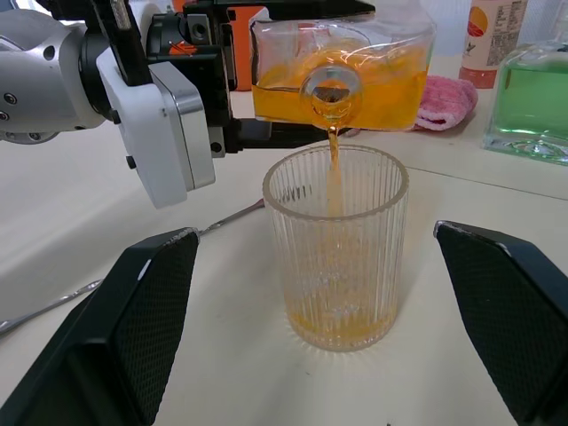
- Let me check the distance from pixel column 404, row 120 to the square bottle @ column 342, row 66. A rough figure will do. Reply in plain English.
- The distance of pixel column 404, row 120 from the square bottle @ column 342, row 66 is about 0.04 meters.
- Guess how far pixel column 387, row 76 is from the lens. A rough figure will do. Reply in plain English.
- Pixel column 387, row 76 appears at a camera distance of 0.15 meters.
- The square bottle @ column 342, row 66: less than 0.3 meters from camera? Write 1 for yes and 0 for no.
- 1
- Pixel column 268, row 301 is less than 0.4 meters from camera, true? Write 1 for yes and 0 for no.
- 1
- I need the actual distance from pixel column 122, row 126 to pixel column 268, row 301, not the on-screen one. A rough figure will do. Reply in plain English.
- Pixel column 122, row 126 and pixel column 268, row 301 are 0.15 meters apart.
- Tell me the distance from the viewpoint to pixel column 546, row 376. A rough figure will do. Reply in plain English.
- The estimated depth of pixel column 546, row 376 from the camera is 0.06 meters.
- Looking at this photo, is pixel column 445, row 158 or pixel column 327, row 346 farther from where the picture was taken? Reply in plain English.
- Between pixel column 445, row 158 and pixel column 327, row 346, the object deeper in the scene is pixel column 445, row 158.
